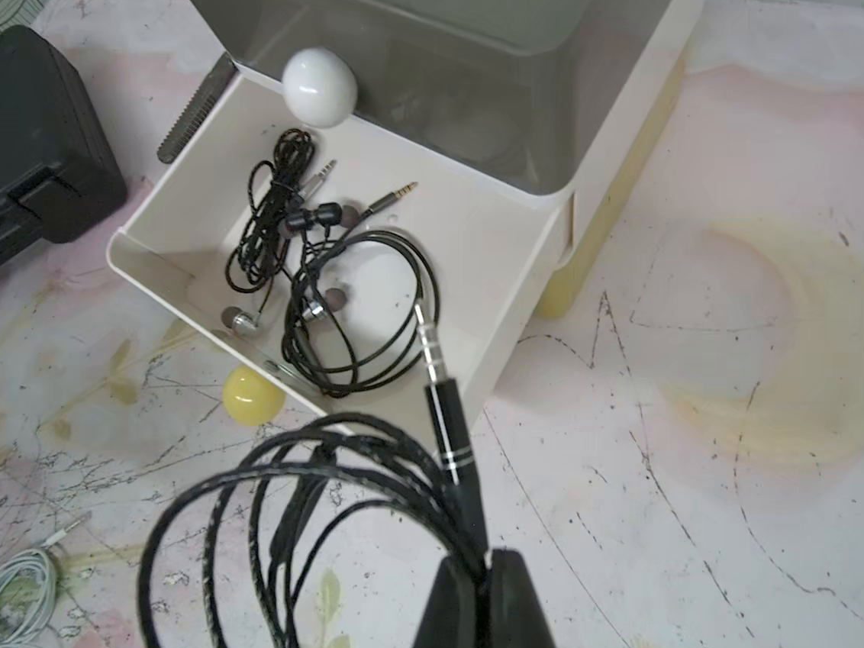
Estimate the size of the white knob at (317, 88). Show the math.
True size ~ 2.7 cm
Opposite edges: (292, 114), (344, 63)
Apparent size = sqrt((344 - 292)**2 + (114 - 63)**2) = 73 px
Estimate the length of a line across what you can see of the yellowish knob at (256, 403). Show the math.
True size ~ 2.7 cm
Opposite edges: (225, 381), (274, 416)
Apparent size = sqrt((274 - 225)**2 + (416 - 381)**2) = 60 px
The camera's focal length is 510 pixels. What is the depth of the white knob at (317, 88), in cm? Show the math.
Depth = focal length * true size / apparent size = 510 * 2.7 / 73 = 18.9 cm
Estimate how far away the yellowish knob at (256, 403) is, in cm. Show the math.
Depth = focal length * true size / apparent size = 510 * 2.7 / 60 = 22.9 cm
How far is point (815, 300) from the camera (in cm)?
32.0
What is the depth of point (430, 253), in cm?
28.5
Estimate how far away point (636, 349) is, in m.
0.327
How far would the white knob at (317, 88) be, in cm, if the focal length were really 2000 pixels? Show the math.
Depth = focal length * true size / apparent size = 2000 * 2.7 / 73 = 74.0 cm
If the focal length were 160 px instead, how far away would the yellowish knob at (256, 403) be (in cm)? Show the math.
Depth = focal length * true size / apparent size = 160 * 2.7 / 60 = 7.2 cm
